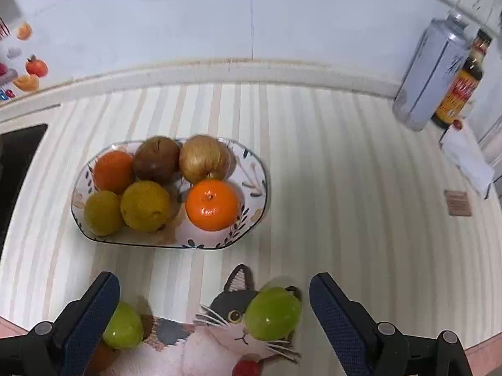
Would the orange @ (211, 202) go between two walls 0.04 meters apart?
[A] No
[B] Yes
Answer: A
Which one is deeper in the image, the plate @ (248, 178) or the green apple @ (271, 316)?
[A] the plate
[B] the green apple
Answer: A
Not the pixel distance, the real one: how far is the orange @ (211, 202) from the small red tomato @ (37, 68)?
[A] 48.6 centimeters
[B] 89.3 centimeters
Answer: A
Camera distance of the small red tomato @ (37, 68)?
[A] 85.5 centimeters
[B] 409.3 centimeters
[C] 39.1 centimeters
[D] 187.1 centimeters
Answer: C
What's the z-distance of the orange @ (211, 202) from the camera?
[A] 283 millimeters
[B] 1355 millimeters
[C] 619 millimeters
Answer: A
